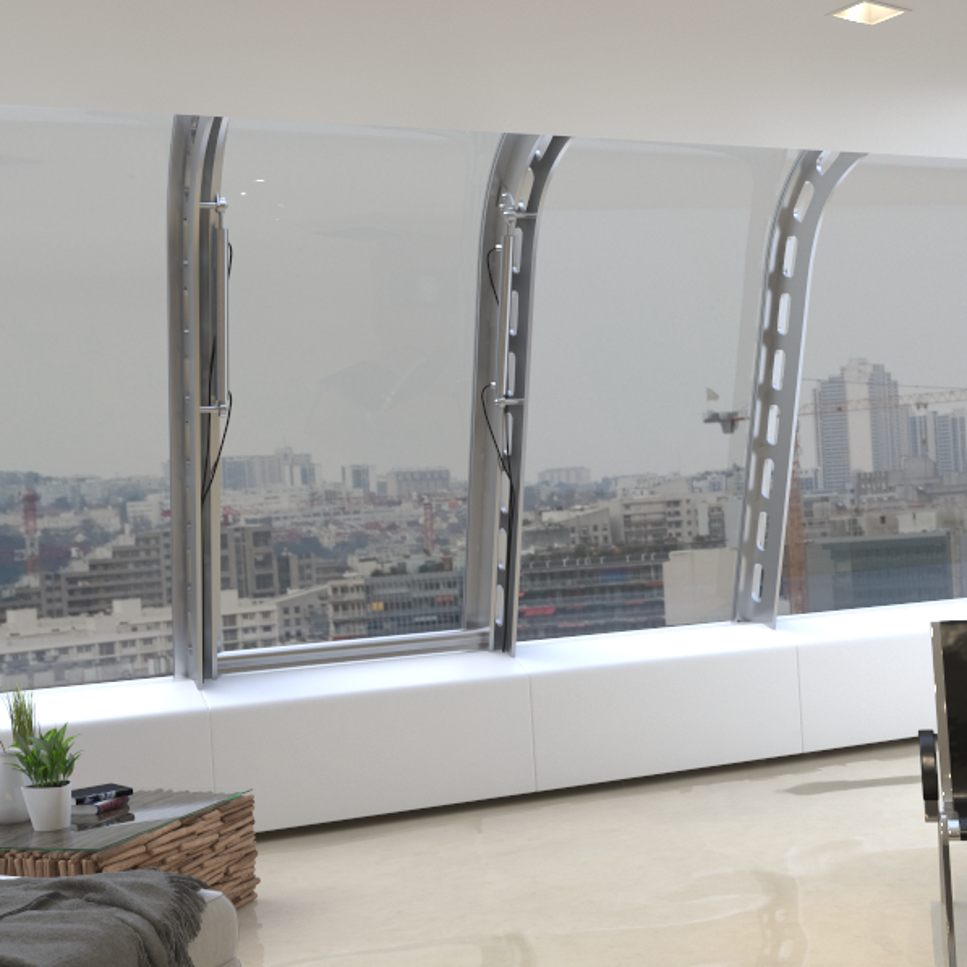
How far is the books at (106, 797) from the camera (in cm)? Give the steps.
Edges: (73, 803), (133, 792)
Physical span ~ 22.4 cm
Span in pixels = sqrt((133 - 73)**2 + (803 - 792)**2) = 61 px
Focal length ~ 1440 px
Depth = focal length * physical span / span in pixels = 1440 * 22.4 / 61 = 528.8 cm
